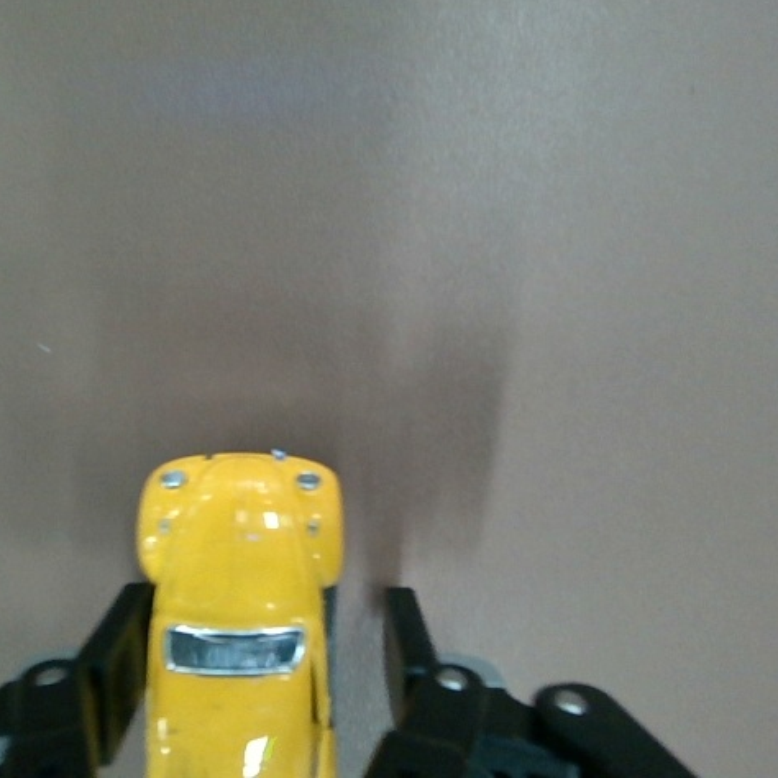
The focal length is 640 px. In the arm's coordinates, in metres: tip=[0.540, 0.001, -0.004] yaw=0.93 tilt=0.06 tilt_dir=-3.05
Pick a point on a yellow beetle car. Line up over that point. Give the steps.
Yellow beetle car: pixel (235, 601)
Where the gripper would land: (272, 617)
Error right in the image: about -0.002 m
Error up in the image: about 0.021 m
Image right, in the arm's axes = (cos(yaw), sin(yaw)) = (cos(0.93), sin(0.93)) = (0.598, 0.802)
Image up, in the arm's axes = (-sin(yaw), cos(yaw)) = (-0.802, 0.598)
Move = error right * image right + error up * image up = -0.002 * (0.598, 0.802) + 0.021 * (-0.802, 0.598) = (-0.018, 0.011) m
Target = tip + move = (0.540, 0.001) + (-0.018, 0.011) = (0.522, 0.012) m
Length of the move = sqrt((-0.018)^2 + 0.011^2) = 0.021 m
Lined up before moving (within 0.02 m)? 0.021 >= 0.02, so no
